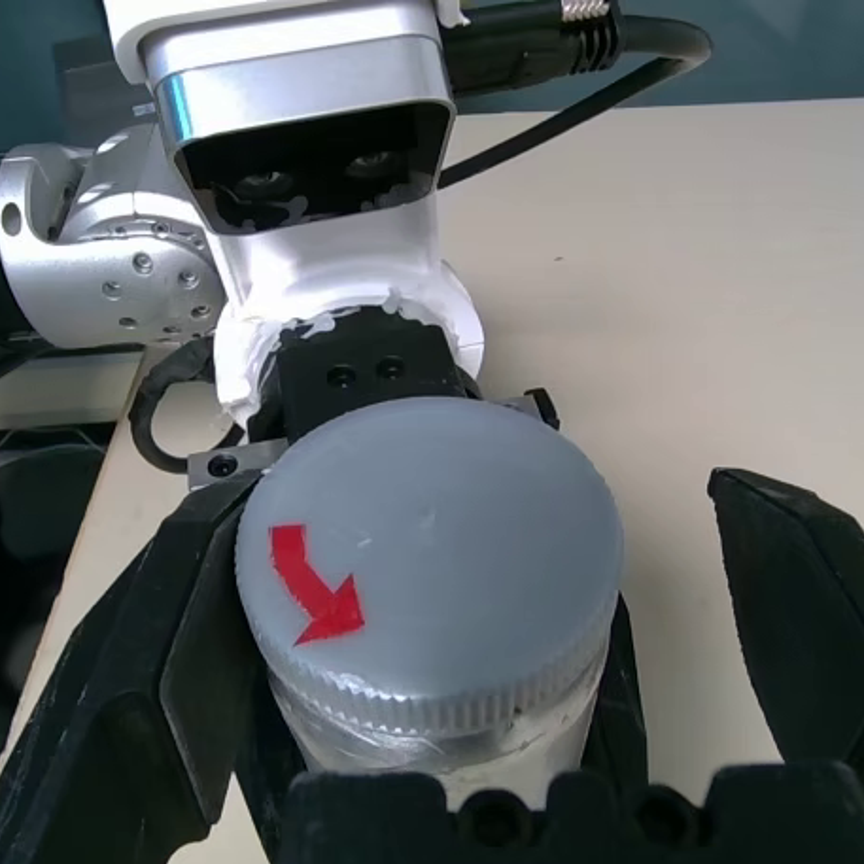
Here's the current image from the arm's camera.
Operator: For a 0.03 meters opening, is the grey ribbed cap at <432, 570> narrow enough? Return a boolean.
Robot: False
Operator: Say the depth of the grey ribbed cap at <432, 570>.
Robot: It's about 3.6 inches away.
